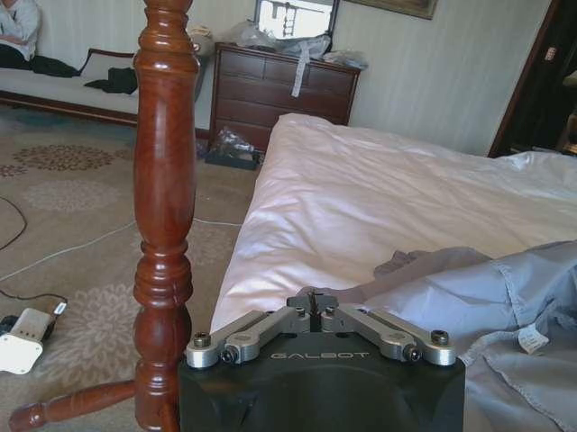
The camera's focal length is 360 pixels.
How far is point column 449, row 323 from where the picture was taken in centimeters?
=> 30
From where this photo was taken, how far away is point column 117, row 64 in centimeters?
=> 313
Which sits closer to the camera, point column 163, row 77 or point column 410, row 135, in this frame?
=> point column 163, row 77
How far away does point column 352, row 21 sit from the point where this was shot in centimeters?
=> 315
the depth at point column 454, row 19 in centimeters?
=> 314
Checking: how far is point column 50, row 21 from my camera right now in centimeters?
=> 313
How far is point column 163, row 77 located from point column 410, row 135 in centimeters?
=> 345
